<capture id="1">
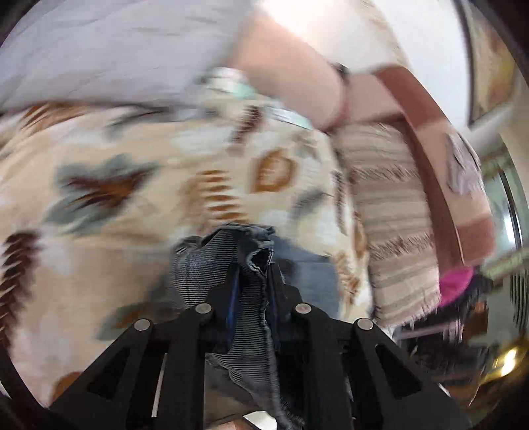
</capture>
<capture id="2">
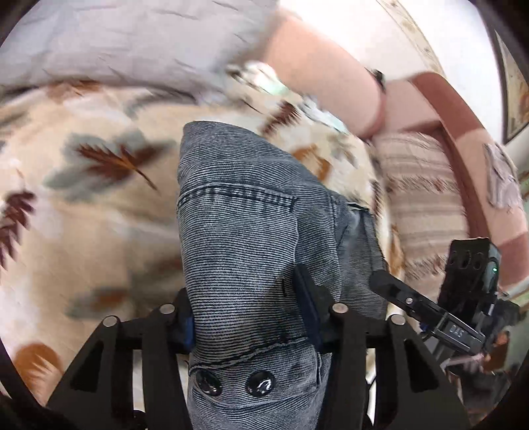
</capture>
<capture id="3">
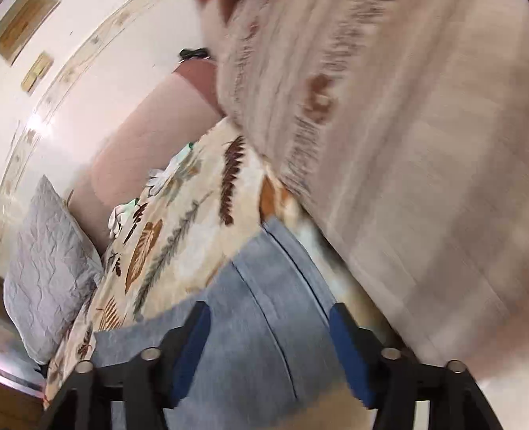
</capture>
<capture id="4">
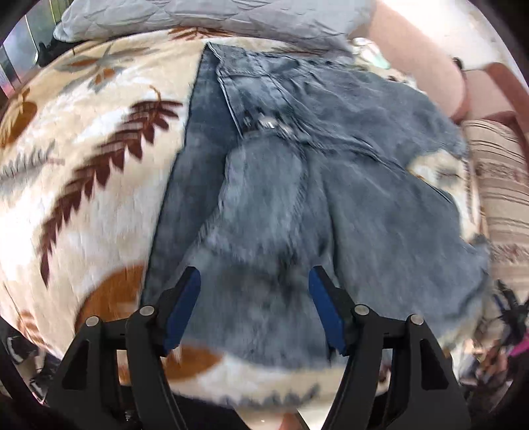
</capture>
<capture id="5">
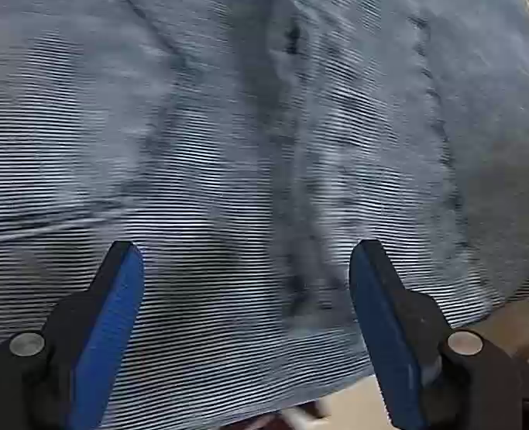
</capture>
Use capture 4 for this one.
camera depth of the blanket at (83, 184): 13 centimetres
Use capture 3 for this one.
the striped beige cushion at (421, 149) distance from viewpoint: 11 centimetres
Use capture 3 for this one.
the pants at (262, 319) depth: 20 centimetres
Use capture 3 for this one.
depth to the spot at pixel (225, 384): 19 centimetres
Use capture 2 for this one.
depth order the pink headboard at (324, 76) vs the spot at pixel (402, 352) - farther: the pink headboard at (324, 76)
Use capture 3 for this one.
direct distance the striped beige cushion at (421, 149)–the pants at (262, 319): 18 centimetres
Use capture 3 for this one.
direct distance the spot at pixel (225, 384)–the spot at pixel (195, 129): 62 centimetres
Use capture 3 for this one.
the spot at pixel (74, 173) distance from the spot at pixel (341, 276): 106 centimetres
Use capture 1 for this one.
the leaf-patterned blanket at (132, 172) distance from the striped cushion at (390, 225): 67 centimetres
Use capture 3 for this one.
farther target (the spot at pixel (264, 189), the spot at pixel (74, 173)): the spot at pixel (74, 173)
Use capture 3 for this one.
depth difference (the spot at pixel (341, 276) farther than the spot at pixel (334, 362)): 4 centimetres
